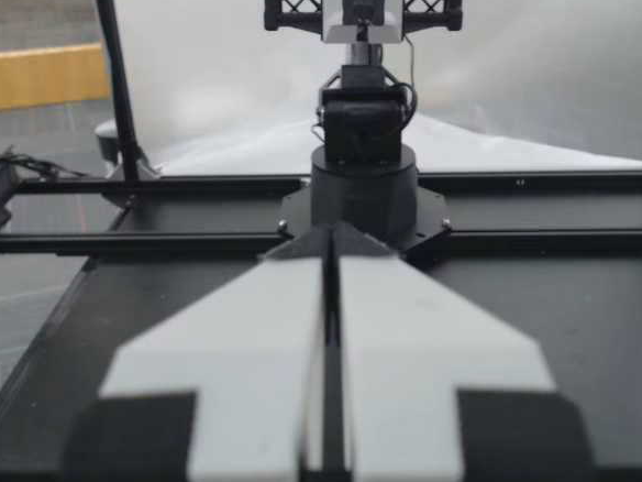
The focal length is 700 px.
How far is the spot at (507, 6) from where the picture was taken?
1) 167.8 centimetres
2) 110.4 centimetres

2

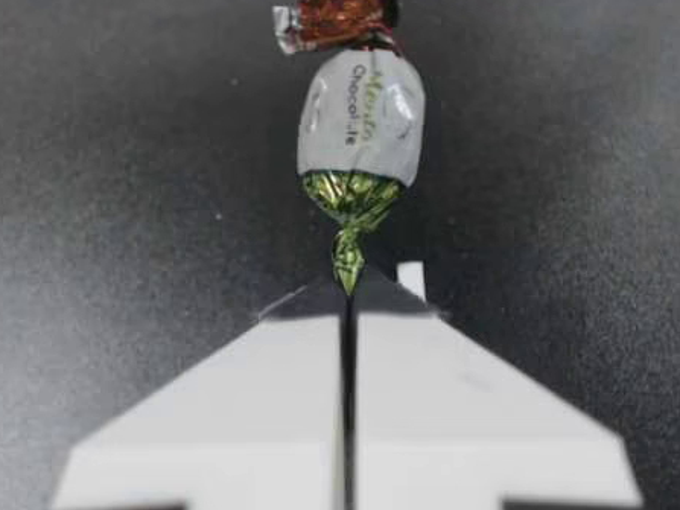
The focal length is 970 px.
How far is the spot at (168, 101) from where the picture was taken?
1) 59.8 centimetres
2) 40.8 centimetres

2

